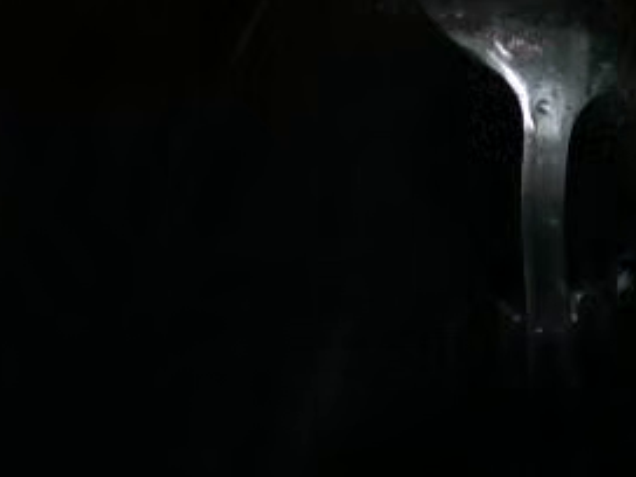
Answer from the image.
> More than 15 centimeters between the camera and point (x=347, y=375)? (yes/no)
No.
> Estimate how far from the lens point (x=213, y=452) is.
Point (x=213, y=452) appears at a camera distance of 16.2 centimeters.
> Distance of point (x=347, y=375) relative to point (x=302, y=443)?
Between point (x=302, y=443) and point (x=347, y=375), the distance is 0.9 centimeters.
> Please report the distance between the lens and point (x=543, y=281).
Point (x=543, y=281) appears at a camera distance of 10.3 centimeters.
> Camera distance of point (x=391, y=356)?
The depth of point (x=391, y=356) is 10.7 centimeters.
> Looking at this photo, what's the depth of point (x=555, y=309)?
In camera coordinates, point (x=555, y=309) has a depth of 10.2 centimeters.
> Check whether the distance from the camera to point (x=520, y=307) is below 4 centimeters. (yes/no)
No.
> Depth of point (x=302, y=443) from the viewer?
Looking through the camera, point (x=302, y=443) is about 10.5 centimeters away.
